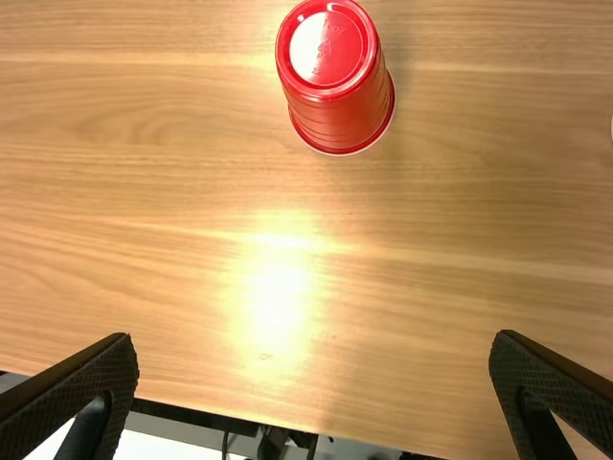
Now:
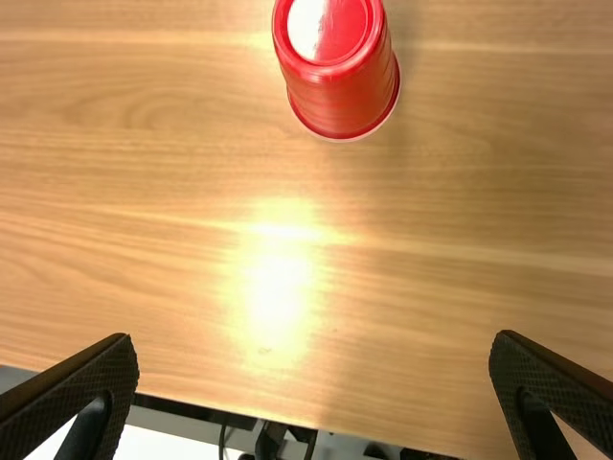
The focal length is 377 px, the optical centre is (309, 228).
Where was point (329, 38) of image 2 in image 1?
[328, 63]
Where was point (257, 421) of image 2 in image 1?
[259, 426]
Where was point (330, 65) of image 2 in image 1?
[329, 87]
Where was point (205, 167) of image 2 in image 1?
[210, 180]
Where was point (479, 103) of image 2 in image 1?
[469, 120]
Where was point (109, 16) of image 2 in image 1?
[121, 39]
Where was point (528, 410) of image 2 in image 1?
on the gripper
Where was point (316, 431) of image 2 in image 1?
[316, 436]
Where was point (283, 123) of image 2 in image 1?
[285, 138]
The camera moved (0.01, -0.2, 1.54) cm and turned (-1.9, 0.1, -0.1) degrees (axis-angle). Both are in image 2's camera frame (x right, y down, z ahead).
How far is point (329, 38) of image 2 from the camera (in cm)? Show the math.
Match in image 1: (328, 63)
Lens distortion: small
Corrected for the turn = (328, 63) rotated by (1.9, -0.1, 0.1) degrees = (328, 48)
Parallax in y = 48 − 38 = 10 px
Pixels from centre = 48 − 228 = -180 px
Depth = (focal length × move down − pixels from centre × move ahead) ÷ parallax = (377 × (-0.2) − (-180) × 1.54) ÷ 10 = (-75.4 − (-277.2)) ÷ 10 = 201.8 ÷ 10 = 20.2 cm
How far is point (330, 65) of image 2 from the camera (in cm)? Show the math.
Match in image 1: (329, 87)
Lens distortion: small
Corrected for the turn = (329, 87) rotated by (1.9, -0.1, 0.1) degrees = (329, 73)
Parallax in y = 73 − 65 = 8 px, too small to triangulate
Estimated depth ≈ 20.8 cm
